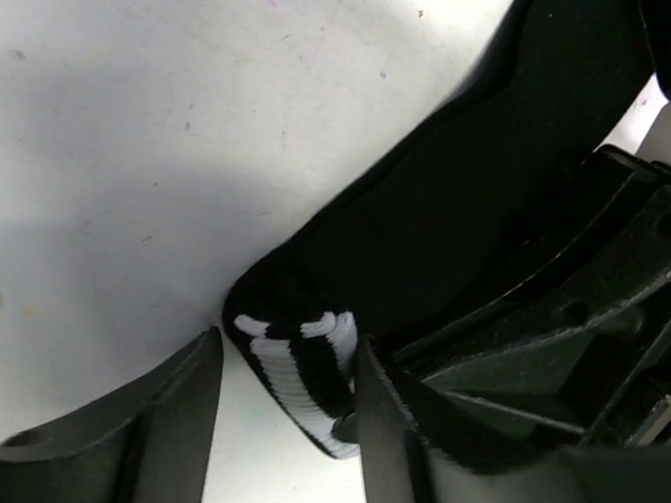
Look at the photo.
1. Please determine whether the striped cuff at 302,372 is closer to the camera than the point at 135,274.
No.
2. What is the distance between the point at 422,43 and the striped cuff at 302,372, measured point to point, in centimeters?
Approximately 9.5 cm.
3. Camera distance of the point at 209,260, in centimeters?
Approximately 13.6 cm.
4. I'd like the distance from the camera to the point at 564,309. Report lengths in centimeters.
Approximately 15.7 cm.
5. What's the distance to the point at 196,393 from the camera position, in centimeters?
Approximately 11.1 cm.
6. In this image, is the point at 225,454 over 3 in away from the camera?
Yes.
